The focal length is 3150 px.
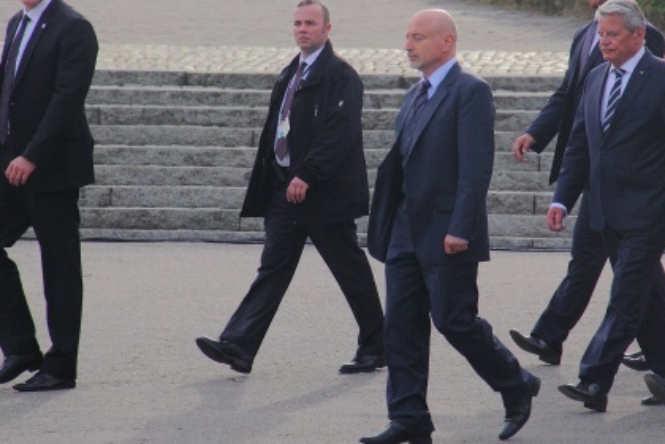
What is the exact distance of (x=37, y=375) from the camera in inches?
562

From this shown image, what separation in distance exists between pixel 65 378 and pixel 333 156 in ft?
5.69

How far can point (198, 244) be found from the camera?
22.8 meters

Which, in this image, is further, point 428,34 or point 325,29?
point 325,29

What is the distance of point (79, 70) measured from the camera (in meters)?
14.2

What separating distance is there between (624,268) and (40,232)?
286 centimetres

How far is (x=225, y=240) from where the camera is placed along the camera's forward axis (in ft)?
75.7

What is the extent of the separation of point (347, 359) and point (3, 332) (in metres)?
1.97

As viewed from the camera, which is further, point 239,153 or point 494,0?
point 494,0

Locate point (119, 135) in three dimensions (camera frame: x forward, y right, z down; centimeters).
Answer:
(2516, -170, -69)

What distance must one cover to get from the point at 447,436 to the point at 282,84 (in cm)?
335

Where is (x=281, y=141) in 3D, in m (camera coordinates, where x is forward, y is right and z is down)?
(15.26, -0.25, -0.39)

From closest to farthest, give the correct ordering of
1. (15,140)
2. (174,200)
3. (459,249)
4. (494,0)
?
(459,249) < (15,140) < (174,200) < (494,0)

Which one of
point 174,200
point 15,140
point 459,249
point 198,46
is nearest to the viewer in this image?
point 459,249

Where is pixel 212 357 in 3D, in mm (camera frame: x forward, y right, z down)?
(14625, -554, 628)

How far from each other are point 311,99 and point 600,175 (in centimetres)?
230

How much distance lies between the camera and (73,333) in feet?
47.2

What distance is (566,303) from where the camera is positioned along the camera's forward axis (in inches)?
599

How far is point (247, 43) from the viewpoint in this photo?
34950 mm

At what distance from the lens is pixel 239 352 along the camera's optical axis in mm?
14772

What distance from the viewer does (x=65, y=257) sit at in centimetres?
1441

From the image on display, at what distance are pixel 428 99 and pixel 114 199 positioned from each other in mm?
11709
